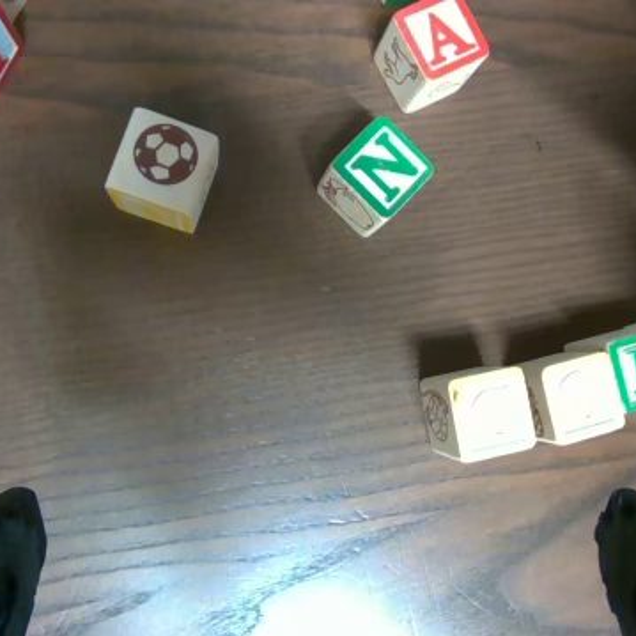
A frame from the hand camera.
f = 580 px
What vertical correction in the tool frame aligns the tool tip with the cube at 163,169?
up by 0.033 m

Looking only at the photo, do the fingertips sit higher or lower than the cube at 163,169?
lower

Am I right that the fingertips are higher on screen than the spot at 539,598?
yes

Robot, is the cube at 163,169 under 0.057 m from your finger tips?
no

